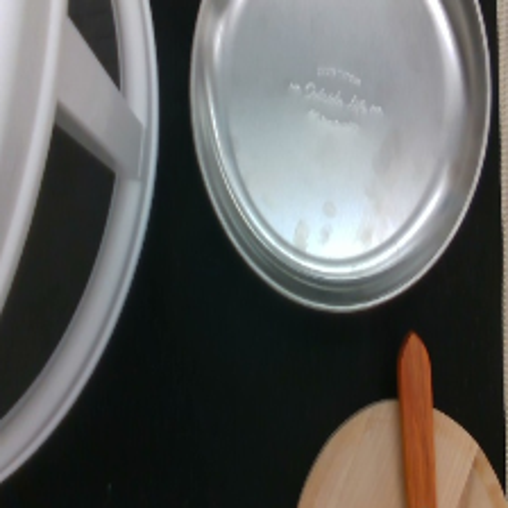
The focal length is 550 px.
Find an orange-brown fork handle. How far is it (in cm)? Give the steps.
Location: (416, 420)
Endpoints: (399, 421), (430, 420)
Size in pixels = √((430 − 399)² + (421 − 420)²) = 31 px
True size ≈ 1.7 cm
Distance from the camera = focal length × true size ÷ size in pixels = 550 × 1.7 ÷ 31 = 30.2 cm
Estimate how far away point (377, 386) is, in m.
0.319
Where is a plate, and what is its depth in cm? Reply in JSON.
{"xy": [348, 148], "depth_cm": 32.2}
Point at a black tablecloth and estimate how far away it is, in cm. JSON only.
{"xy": [227, 386], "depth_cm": 31.8}
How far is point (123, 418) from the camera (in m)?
0.317
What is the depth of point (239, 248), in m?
0.317
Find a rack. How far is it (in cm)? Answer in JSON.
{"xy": [107, 227], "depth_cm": 30.0}
